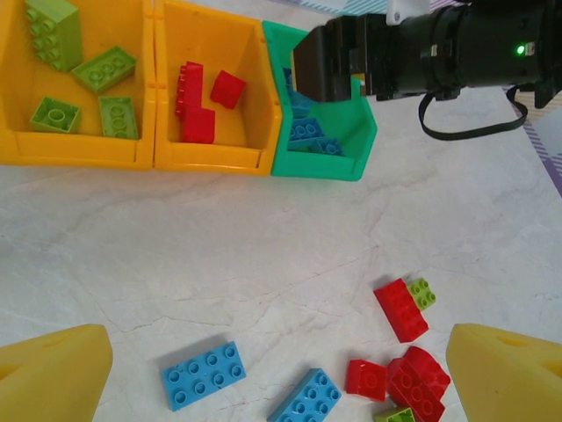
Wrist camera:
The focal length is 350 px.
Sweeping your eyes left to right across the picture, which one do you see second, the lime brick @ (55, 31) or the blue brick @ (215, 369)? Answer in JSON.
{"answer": "the blue brick"}
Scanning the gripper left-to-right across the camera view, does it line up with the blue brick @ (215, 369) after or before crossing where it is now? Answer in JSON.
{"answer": "before"}
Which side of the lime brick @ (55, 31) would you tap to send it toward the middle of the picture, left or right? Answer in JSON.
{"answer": "left"}
